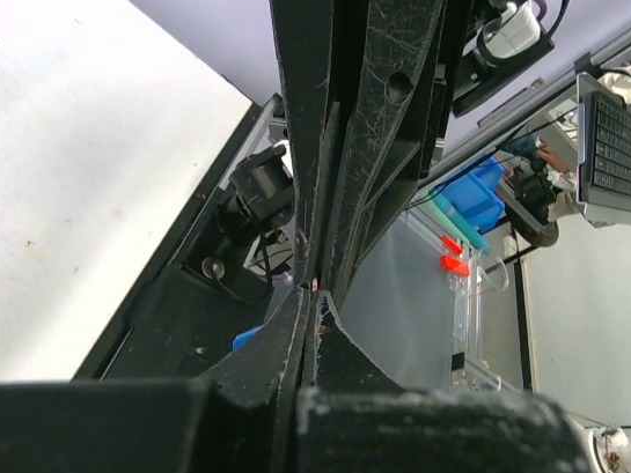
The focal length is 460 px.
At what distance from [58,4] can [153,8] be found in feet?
0.53

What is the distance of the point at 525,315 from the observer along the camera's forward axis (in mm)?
2589

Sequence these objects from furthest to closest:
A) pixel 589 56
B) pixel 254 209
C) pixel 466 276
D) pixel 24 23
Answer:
1. pixel 466 276
2. pixel 589 56
3. pixel 24 23
4. pixel 254 209

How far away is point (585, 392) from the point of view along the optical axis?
6.896 ft

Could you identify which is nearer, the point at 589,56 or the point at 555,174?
the point at 589,56

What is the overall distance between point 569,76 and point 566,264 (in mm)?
2237

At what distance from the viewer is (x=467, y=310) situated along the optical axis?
2.927 feet

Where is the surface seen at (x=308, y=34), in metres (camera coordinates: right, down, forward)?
(-0.002, -0.064, 0.145)

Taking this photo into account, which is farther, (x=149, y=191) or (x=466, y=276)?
(x=466, y=276)

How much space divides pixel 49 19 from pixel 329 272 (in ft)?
2.07

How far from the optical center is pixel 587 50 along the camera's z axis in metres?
0.62

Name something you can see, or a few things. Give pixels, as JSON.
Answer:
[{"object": "blue tag", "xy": [249, 335]}]

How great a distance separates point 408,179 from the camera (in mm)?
196

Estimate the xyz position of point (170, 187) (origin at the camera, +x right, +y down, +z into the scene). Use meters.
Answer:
(-0.187, -0.063, 0.595)

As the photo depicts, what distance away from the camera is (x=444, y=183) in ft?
2.75

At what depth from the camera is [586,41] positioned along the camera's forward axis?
2.012ft

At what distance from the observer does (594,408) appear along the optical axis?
203.4 cm

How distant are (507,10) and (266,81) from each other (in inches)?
22.85
